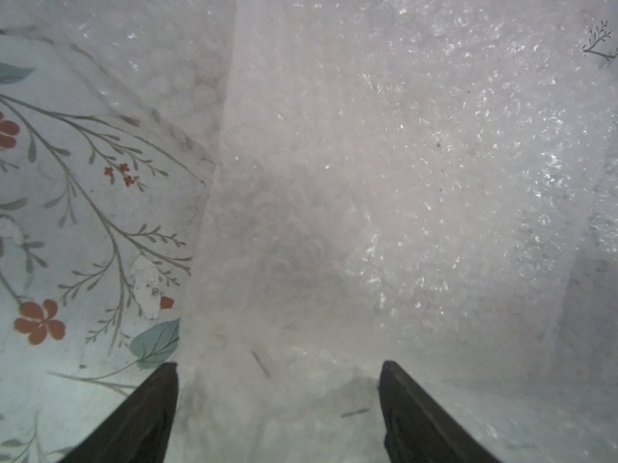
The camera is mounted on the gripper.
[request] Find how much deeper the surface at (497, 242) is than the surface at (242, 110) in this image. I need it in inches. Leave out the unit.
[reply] 1.7
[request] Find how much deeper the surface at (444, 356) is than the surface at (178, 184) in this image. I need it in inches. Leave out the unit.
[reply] 1.3
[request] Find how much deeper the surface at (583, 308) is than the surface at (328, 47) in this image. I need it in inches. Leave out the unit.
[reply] 2.2
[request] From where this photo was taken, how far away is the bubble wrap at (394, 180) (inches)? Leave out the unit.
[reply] 5.6
